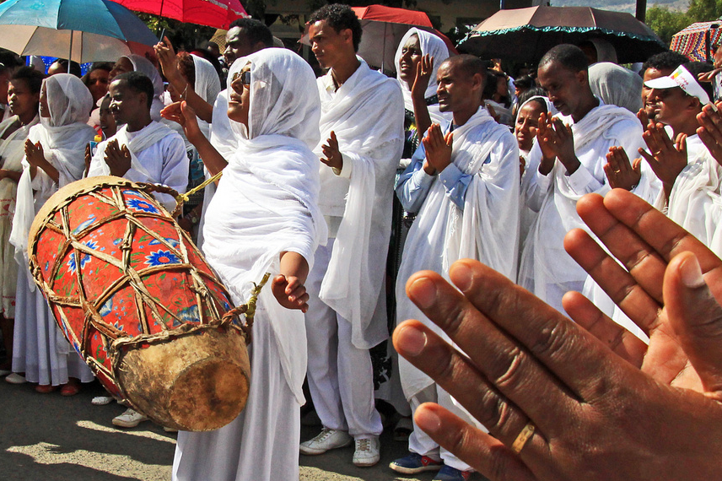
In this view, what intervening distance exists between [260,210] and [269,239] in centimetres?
17

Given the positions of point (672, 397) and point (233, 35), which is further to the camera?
point (233, 35)

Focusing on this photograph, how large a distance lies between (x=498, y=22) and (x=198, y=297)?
10.4 metres

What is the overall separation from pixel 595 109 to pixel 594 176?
47cm

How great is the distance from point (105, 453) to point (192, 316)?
2.48 m

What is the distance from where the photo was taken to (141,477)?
15.2 ft

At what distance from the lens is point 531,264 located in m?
5.44

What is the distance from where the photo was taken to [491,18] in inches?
507

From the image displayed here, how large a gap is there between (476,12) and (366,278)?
64.2ft

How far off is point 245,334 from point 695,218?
2.35 m

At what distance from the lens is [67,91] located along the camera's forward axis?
20.1 ft

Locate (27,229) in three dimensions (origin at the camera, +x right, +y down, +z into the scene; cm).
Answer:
(-217, -7, 593)

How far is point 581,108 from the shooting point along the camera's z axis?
5.44 metres

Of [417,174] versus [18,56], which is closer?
[417,174]

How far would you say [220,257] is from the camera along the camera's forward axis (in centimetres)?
334

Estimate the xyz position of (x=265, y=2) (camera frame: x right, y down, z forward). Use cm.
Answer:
(-161, -396, 1579)

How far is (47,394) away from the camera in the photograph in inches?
235

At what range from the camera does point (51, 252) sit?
3114mm

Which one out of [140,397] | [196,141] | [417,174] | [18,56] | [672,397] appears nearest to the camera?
[672,397]

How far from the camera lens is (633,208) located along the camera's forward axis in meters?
1.22

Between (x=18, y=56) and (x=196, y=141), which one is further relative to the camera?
(x=18, y=56)

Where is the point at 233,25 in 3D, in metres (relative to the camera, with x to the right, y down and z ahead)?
(-0.76, -1.26, 5.56)

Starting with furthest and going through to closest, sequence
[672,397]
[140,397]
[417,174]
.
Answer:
[417,174] → [140,397] → [672,397]
